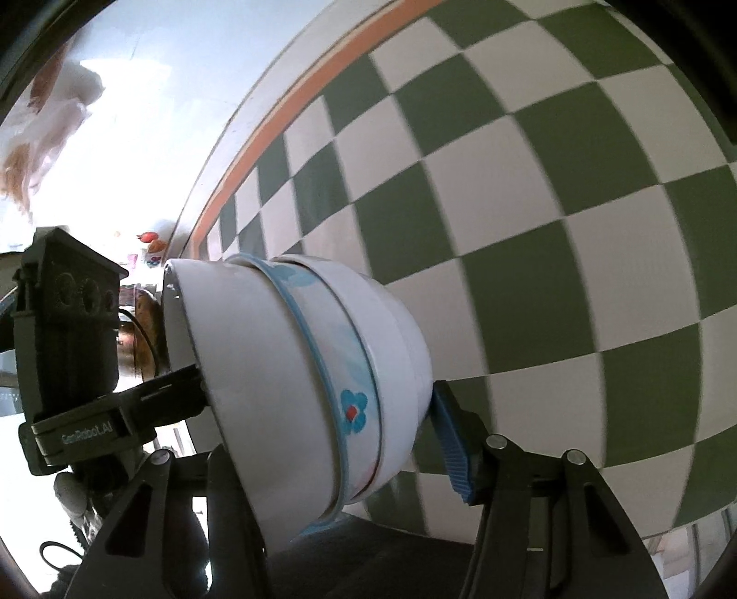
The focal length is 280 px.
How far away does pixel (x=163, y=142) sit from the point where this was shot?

290 millimeters

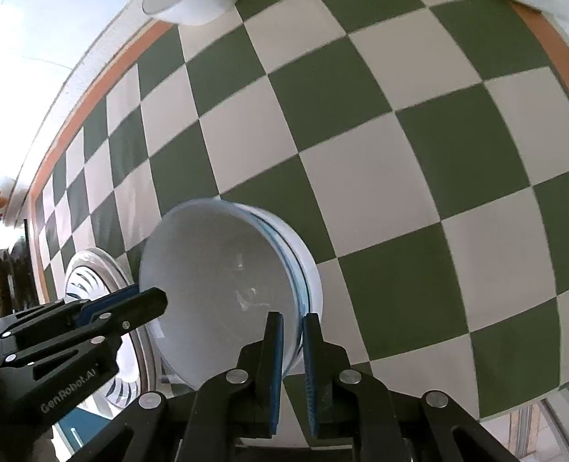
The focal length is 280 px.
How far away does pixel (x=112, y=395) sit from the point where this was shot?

266 millimeters

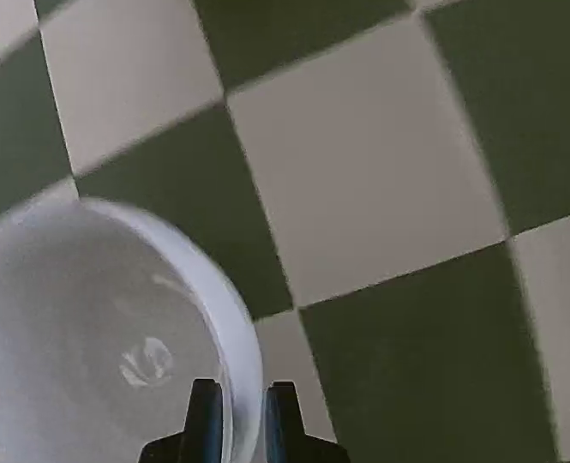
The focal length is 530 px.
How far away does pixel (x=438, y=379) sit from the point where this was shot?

161 millimeters

